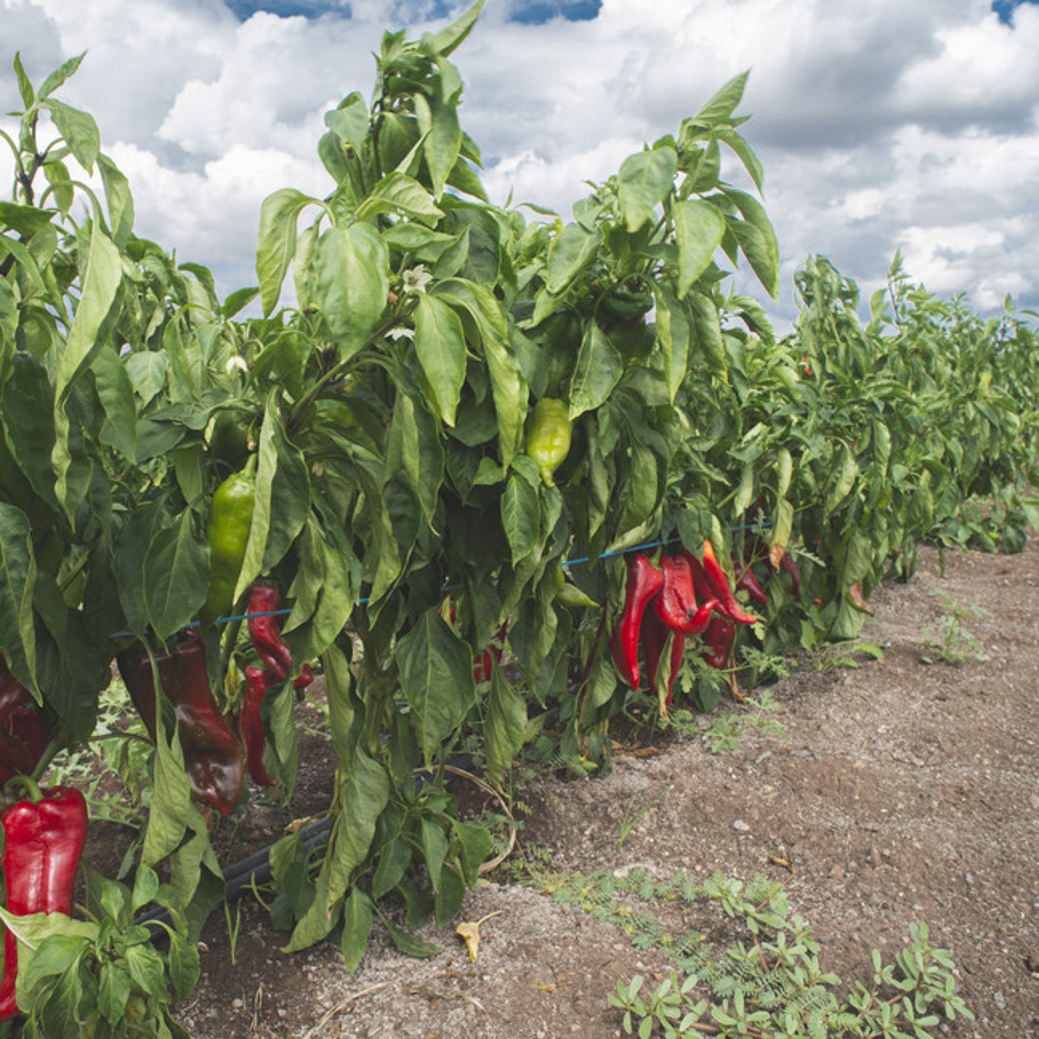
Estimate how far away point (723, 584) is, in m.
2.844
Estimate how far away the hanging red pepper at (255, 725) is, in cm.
219.7
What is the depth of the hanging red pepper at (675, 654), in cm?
288.3
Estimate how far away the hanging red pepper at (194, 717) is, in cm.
165.1
